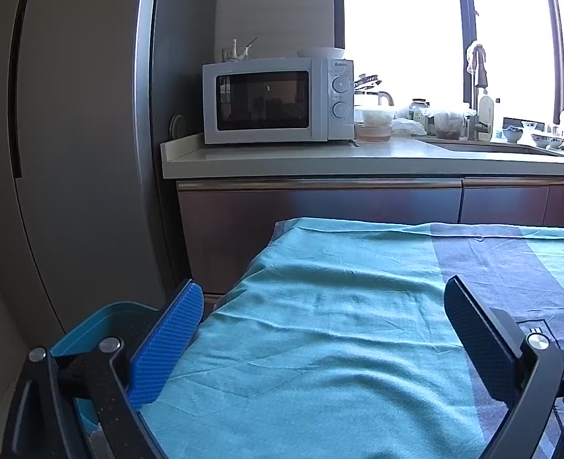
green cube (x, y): not found
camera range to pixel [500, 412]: 15 cm
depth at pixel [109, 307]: 38 cm
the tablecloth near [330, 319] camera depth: 29 cm
